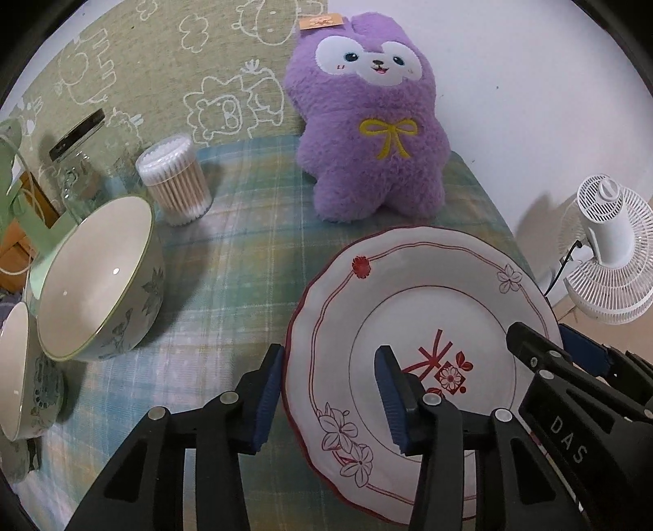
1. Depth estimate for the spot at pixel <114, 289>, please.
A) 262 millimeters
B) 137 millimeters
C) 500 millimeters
B
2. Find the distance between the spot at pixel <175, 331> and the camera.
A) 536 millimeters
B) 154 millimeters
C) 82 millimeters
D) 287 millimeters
B
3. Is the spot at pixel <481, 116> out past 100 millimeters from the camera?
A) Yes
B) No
A
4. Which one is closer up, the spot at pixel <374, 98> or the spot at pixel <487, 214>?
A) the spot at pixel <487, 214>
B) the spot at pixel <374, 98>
B
